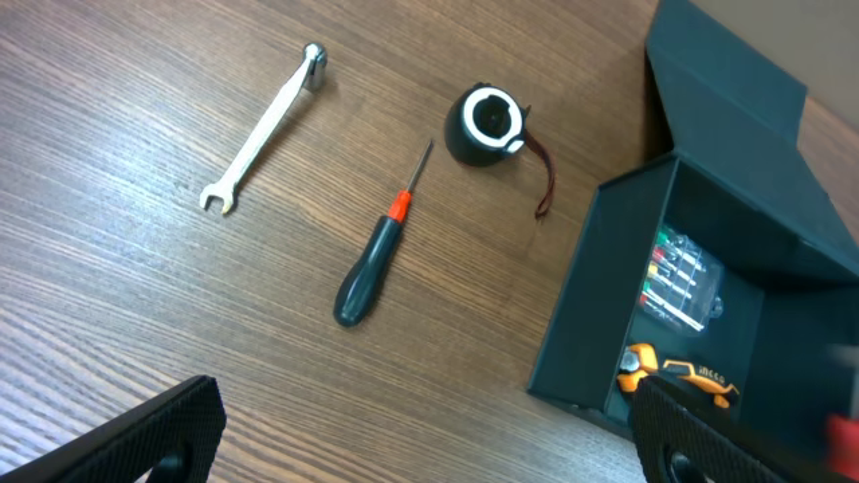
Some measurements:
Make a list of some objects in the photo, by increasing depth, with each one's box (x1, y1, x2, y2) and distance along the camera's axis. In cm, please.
1. screwdriver: [333, 140, 434, 327]; 27.9 cm
2. silver wrench: [200, 43, 327, 215]; 29.0 cm
3. black jeweler's loupe: [444, 83, 527, 166]; 30.9 cm
4. dark green box: [529, 0, 859, 458]; 31.0 cm
5. orange tool: [617, 343, 740, 409]; 32.6 cm
6. clear plastic case: [639, 225, 723, 333]; 35.7 cm

